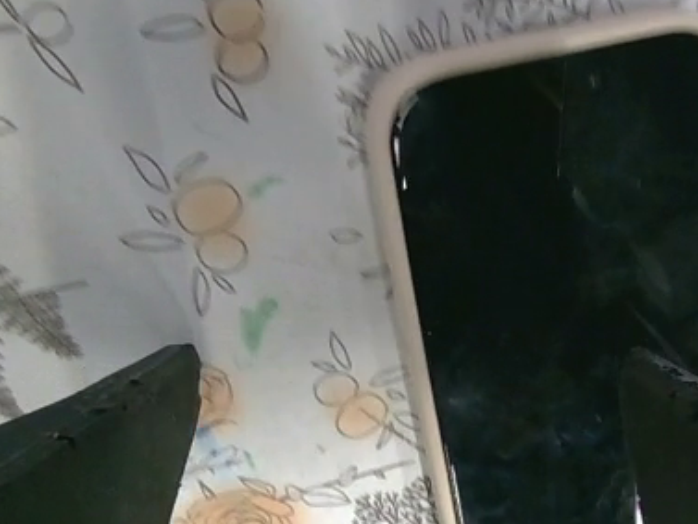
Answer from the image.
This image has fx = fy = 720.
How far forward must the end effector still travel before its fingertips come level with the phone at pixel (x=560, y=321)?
The phone at pixel (x=560, y=321): 13 millimetres.

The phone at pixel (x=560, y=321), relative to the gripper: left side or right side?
For the phone at pixel (x=560, y=321), it's right.

